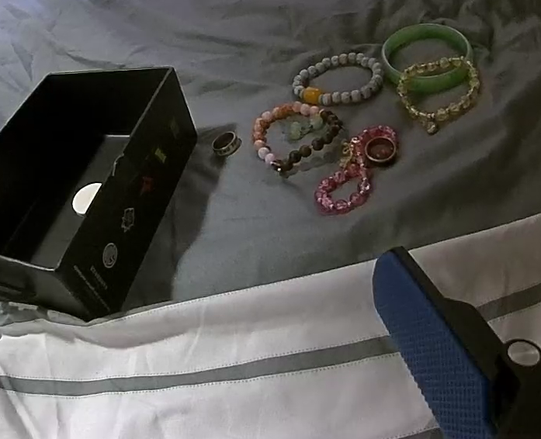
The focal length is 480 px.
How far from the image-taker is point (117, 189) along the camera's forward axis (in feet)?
0.862

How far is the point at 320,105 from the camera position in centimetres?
34.5

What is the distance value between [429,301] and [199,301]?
0.535 ft

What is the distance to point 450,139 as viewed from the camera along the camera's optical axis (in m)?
0.280

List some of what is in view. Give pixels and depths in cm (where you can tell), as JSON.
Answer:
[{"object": "yellow bead bracelet", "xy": [437, 93]}, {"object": "white striped sheet", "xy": [189, 423], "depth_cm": 21.8}, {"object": "round red pendant", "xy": [380, 147], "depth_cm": 30.4}]

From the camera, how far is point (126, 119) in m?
0.362

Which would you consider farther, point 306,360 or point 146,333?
point 146,333

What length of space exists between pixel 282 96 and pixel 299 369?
216mm

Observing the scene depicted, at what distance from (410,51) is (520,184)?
15.5 cm

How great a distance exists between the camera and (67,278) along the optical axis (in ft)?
0.736

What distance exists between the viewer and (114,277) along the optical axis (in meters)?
0.267

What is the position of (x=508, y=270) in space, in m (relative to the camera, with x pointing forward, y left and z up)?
(0.227, -0.124, -0.031)

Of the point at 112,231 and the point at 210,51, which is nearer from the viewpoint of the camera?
the point at 112,231

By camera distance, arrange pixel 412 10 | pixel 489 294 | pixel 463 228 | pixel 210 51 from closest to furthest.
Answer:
pixel 489 294
pixel 463 228
pixel 412 10
pixel 210 51

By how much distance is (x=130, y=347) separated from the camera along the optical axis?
0.252 metres

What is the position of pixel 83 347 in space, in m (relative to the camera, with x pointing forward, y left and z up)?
(0.256, 0.104, -0.078)

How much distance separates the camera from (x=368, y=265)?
23.3 centimetres

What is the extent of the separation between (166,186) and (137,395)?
0.146 meters
